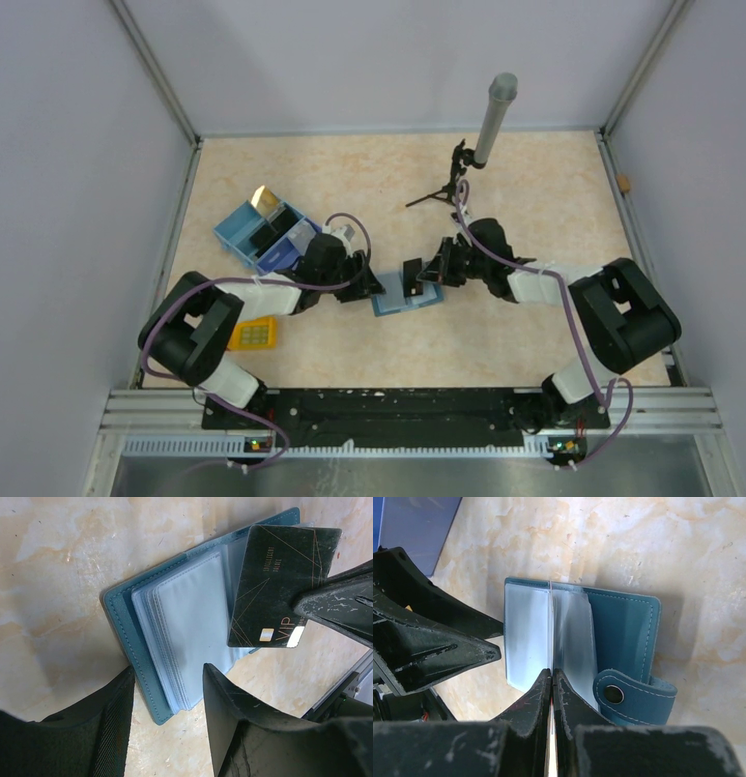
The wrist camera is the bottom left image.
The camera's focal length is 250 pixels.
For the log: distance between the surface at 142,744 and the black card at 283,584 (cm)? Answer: 14 centimetres
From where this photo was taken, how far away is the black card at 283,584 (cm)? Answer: 17 centimetres
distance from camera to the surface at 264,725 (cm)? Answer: 7 centimetres
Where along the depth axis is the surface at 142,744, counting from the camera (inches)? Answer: 7 inches
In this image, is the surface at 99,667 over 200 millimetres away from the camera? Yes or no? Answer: no
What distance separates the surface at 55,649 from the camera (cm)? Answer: 12 centimetres
